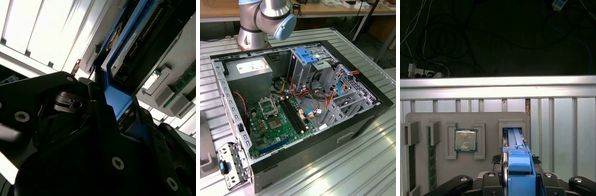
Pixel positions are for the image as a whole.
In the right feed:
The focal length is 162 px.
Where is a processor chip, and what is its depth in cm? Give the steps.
Position in the image: (466, 140)
Edges: (465, 151), (466, 129)
Size in pixels = √((466 - 465)² + (151 - 129)²) = 22 px
True size ≈ 3.5 cm
Distance = focal length × true size / size in pixels = 162 × 3.5 / 22 = 25.8 cm
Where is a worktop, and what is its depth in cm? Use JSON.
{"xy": [584, 135], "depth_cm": 27.3}
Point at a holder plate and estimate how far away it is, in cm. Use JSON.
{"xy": [420, 118], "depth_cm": 26.7}
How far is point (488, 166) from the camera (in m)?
0.267
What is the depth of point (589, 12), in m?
1.065
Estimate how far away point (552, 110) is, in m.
0.274
